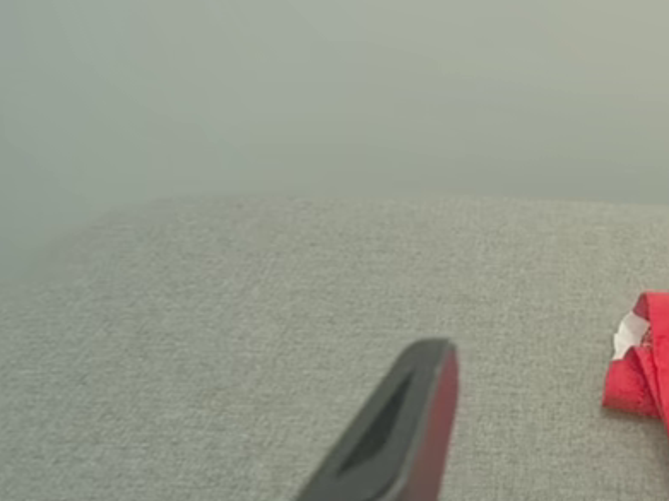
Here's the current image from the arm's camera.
the surface at 93,197 to the surface at 353,484 depth separation:
82.1 cm
closer: the surface at 281,300 or the surface at 216,0:
the surface at 281,300
estimated depth of the surface at 344,467:
8.7 cm
the surface at 654,247 or the surface at 574,4 in front:
the surface at 654,247
the surface at 353,484 to the surface at 93,197 straight line:
85.4 cm
real distance the surface at 344,467 to the surface at 216,0:
74.1 cm
